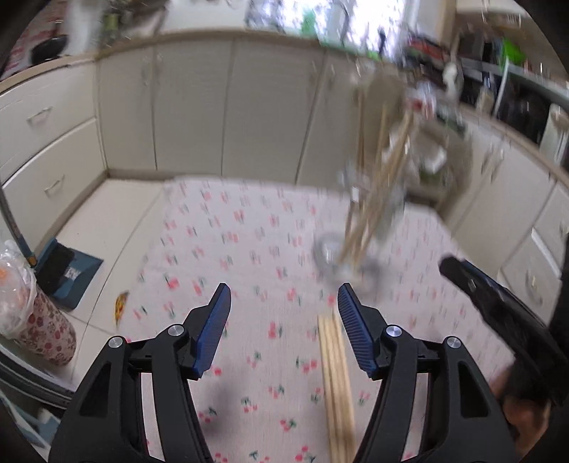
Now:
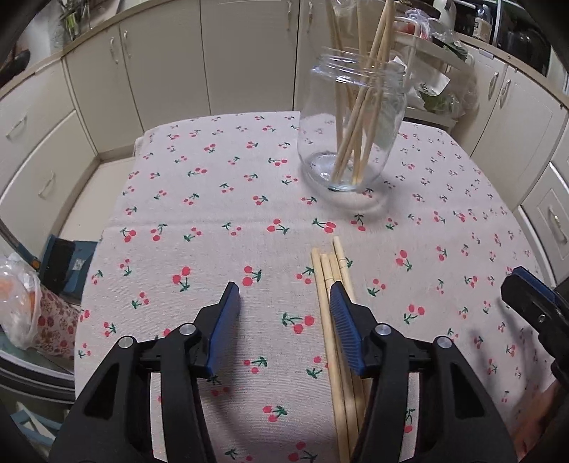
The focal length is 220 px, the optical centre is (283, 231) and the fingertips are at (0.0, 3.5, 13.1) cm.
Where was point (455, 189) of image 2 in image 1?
[432, 269]
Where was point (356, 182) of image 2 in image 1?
[354, 265]
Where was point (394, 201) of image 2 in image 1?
[381, 280]
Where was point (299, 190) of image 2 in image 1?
[310, 266]
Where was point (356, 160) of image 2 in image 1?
[357, 250]
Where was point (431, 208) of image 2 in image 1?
[410, 286]
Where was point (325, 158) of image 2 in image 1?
[332, 240]
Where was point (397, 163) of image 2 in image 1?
[387, 246]
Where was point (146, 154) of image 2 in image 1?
[180, 205]
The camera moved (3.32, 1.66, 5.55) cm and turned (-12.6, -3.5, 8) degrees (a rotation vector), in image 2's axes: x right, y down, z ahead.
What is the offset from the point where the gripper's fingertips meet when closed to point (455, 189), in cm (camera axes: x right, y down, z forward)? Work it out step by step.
In image 1: (432, 269)
Lens distortion: too large to triangulate
Depth ≈ 20.7 cm
Right of the camera ≈ 21.4 cm
Down from the camera ≈ -5.2 cm
From the fingertips = (right, down, depth) − fingertips = (21.4, -5.2, 20.7) − (0.0, 3.5, 13.1) = (21.4, -8.7, 7.6) cm
Between the fingers? no
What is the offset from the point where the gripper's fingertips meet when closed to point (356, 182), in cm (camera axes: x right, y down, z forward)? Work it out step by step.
In image 1: (354, 265)
Lens distortion: too large to triangulate
Depth ≈ 18.4 cm
Right of the camera ≈ 6.5 cm
Down from the camera ≈ -4.4 cm
From the fingertips = (right, down, depth) − fingertips = (6.5, -4.4, 18.4) − (0.0, 3.5, 13.1) = (6.5, -7.9, 5.3) cm
Between the fingers? no
